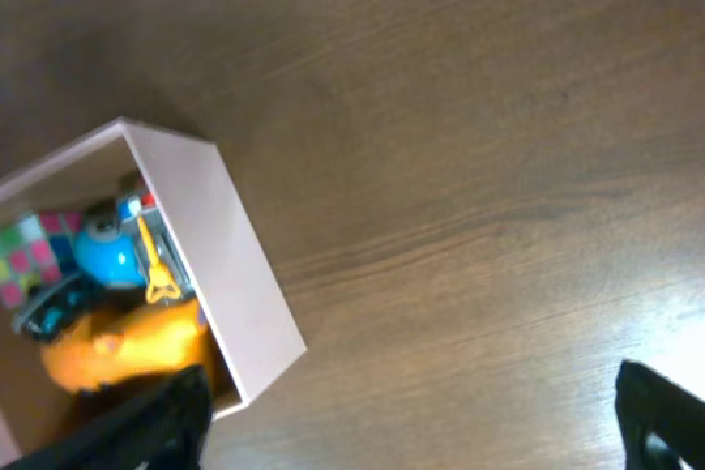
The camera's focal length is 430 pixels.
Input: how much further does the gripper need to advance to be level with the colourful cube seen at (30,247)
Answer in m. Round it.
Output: Approximately 0.20 m.
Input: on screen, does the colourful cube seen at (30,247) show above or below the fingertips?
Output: In the picture, the colourful cube seen at (30,247) is above the fingertips.
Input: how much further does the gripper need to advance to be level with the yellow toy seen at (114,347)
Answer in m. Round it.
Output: Approximately 0.16 m.
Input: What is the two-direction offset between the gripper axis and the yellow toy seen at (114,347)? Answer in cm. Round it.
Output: Shift 21 cm left and 13 cm down.
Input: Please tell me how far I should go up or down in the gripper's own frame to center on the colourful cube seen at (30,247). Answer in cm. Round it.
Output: It's 7 cm down in the gripper's frame.
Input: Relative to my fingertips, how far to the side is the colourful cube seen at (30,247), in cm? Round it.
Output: 27 cm left or so.
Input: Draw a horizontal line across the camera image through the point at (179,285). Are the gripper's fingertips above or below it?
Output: The gripper's fingertips appear below the point at (179,285) in the camera image.
